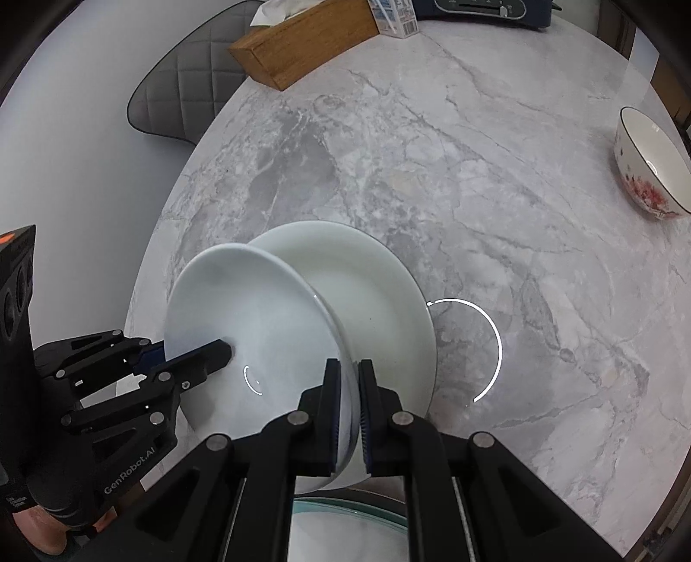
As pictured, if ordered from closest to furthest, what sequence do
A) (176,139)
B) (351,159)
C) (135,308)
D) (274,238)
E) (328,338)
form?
(328,338), (274,238), (351,159), (135,308), (176,139)

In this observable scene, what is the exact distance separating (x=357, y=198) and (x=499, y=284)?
0.13 m

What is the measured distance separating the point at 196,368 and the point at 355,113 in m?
0.28

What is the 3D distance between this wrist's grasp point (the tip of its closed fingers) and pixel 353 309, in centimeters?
3.3

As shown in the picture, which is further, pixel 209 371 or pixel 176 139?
pixel 176 139

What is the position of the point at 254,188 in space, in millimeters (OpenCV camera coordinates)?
(-99, -120, 258)

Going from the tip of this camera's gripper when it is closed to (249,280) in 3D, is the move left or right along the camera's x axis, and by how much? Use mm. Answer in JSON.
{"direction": "left", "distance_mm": 53}

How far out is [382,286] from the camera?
5.31 inches

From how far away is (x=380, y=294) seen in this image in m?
0.14

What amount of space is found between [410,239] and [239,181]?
0.21 m

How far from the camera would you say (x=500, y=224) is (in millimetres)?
172

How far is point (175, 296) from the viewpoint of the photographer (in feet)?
0.41

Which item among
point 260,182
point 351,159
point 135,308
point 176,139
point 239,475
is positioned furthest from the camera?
point 176,139

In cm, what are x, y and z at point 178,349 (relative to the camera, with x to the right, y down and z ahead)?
(-9.9, 2.9, 13.2)

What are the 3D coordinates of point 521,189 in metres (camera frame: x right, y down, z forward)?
(0.144, -0.090, 0.169)

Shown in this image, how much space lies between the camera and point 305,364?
14.4cm

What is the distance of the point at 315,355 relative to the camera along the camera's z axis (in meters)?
0.14

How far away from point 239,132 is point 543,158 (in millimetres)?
367

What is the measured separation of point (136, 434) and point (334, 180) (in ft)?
0.78

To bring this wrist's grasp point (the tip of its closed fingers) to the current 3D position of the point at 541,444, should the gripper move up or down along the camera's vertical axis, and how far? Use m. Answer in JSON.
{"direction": "down", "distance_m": 0.070}

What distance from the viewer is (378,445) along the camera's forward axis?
72mm

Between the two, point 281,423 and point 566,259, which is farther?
point 566,259

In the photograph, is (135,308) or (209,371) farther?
(135,308)

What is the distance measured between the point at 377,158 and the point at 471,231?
10.8cm

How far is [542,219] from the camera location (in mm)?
161

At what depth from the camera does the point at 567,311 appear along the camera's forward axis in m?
0.15

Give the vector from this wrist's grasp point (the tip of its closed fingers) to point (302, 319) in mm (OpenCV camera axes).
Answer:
(-24, -26, 11)
